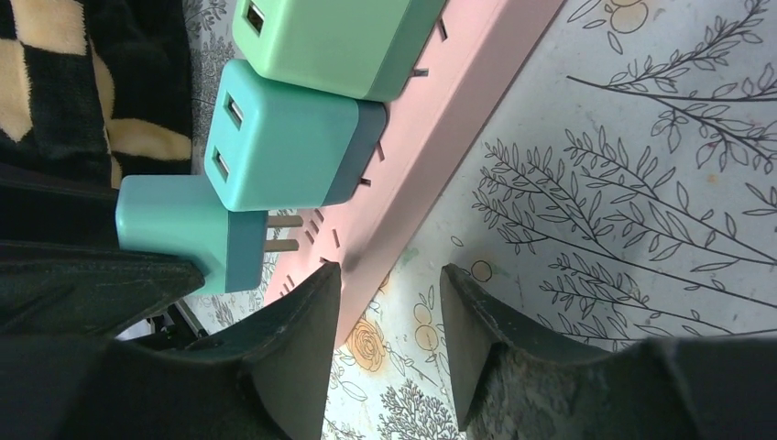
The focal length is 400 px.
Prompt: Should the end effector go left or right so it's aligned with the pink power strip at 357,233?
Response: left

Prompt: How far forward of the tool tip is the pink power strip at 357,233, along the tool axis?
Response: about 1.0 cm

